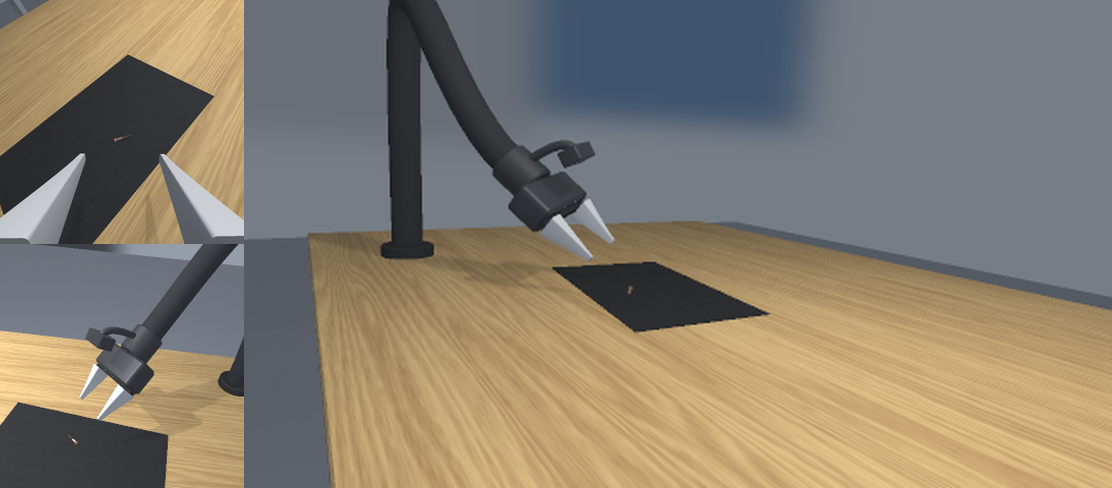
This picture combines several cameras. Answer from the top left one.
**By how much should the gripper move forward to bring its tips level with the bolt? Give it in cm. Format: JSON**
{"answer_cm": 7.3}

**How far do I shift left or right to line up with the bolt? Give it in cm. Format: JSON Positive means right.**
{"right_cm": -0.3}

